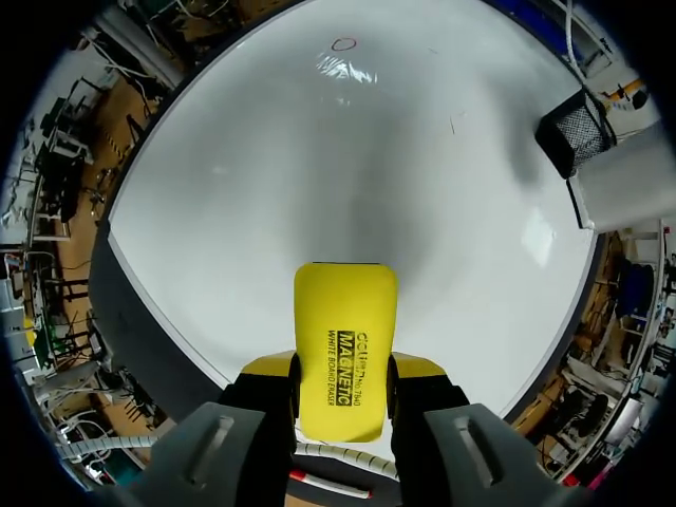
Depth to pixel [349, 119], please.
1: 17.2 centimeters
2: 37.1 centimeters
1
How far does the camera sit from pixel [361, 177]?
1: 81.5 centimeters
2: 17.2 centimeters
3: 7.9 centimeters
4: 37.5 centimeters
2
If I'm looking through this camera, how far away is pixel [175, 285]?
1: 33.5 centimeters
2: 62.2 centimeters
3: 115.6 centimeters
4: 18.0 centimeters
4
